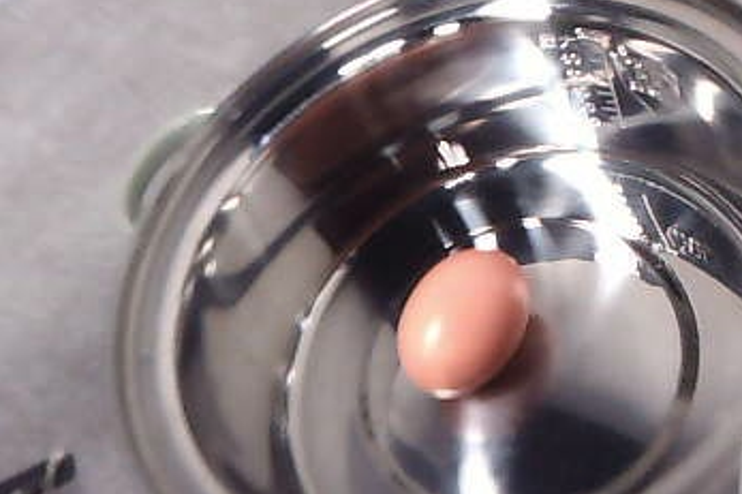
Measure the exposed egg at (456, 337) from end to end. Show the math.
True size ≈ 5.8 cm
Opposite edges: (424, 392), (506, 254)
Size in pixels = √((506 - 424)² + (392 - 254)²) = 161 px
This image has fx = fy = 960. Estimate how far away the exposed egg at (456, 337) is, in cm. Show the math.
Distance from the camera = focal length × true size / size in pixels = 960 × 5.8 / 161 = 34.6 cm
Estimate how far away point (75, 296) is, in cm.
54.0
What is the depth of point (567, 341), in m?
0.379
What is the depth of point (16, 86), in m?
0.670
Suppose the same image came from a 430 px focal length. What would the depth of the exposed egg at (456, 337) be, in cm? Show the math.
Distance from the camera = focal length × true size / size in pixels = 430 × 5.8 / 161 = 15.5 cm
